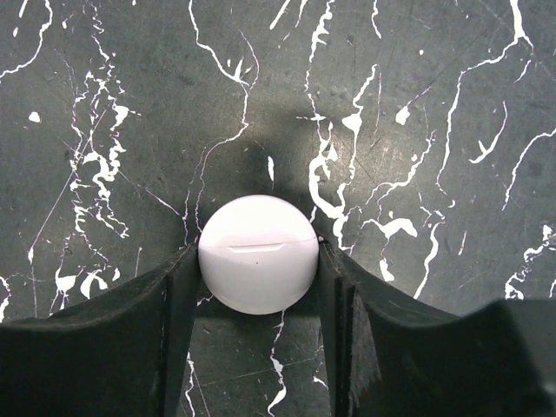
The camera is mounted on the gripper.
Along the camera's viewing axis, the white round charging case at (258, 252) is 13.2 cm out.
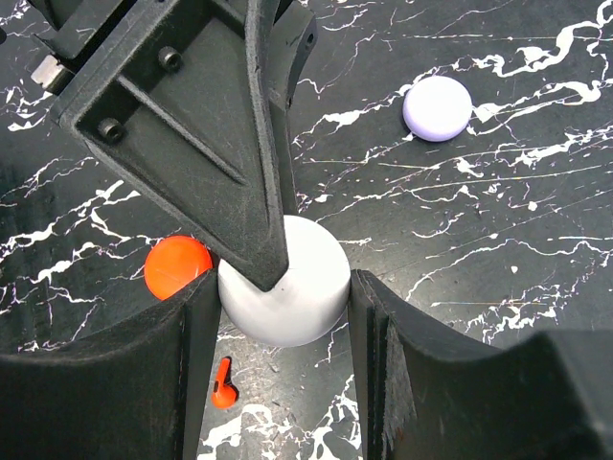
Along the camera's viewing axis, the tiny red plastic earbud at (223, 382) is 26.3 cm out.
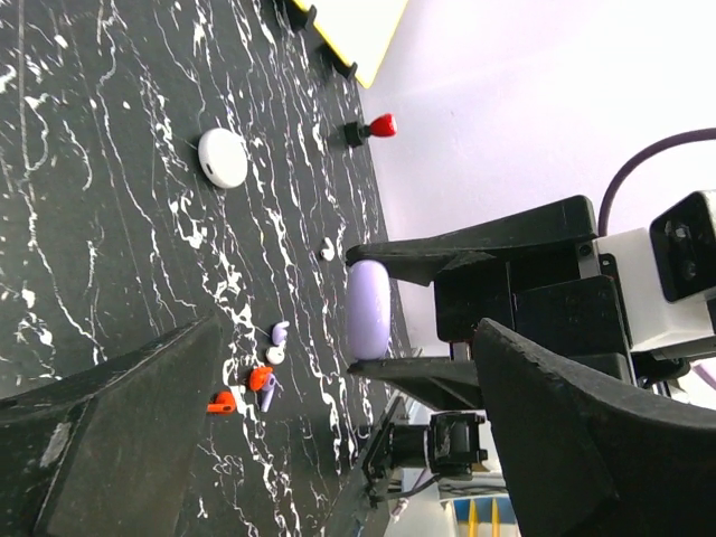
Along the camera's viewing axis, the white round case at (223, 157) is 35.5 cm out.
